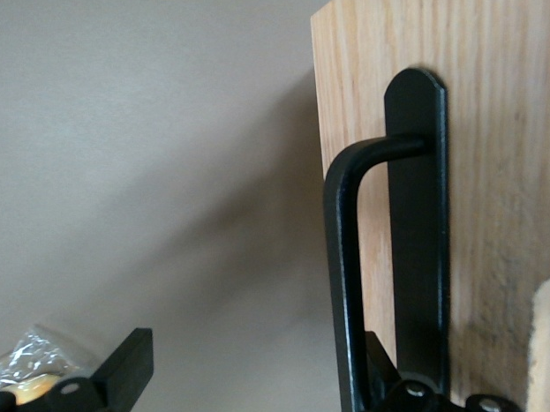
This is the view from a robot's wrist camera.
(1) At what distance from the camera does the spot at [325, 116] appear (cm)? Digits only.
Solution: 17.8
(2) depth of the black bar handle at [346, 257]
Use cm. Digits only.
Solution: 10.6
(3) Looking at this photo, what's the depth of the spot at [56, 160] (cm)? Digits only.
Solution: 28.8
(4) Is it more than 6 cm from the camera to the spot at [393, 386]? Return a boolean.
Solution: true
